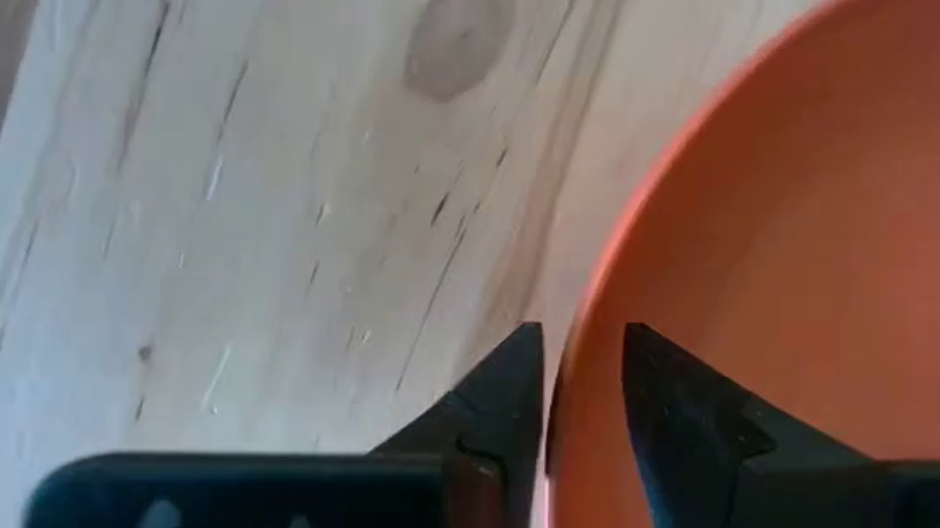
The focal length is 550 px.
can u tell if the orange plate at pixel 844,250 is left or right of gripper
right
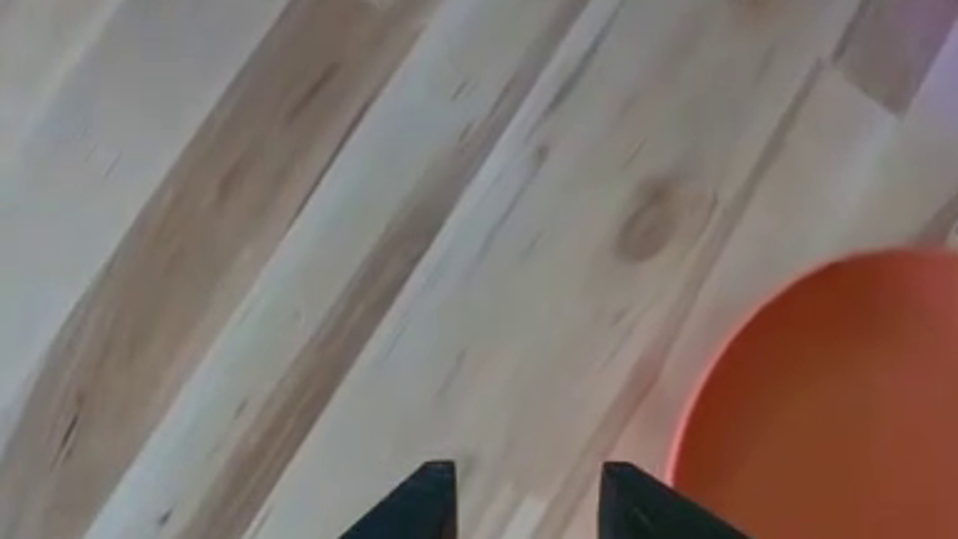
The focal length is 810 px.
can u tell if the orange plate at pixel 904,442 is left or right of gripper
right
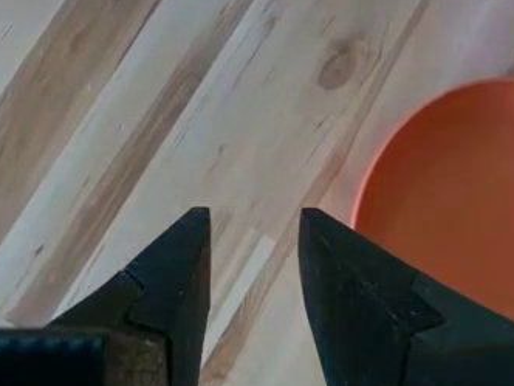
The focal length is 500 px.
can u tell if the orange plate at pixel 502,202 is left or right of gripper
right
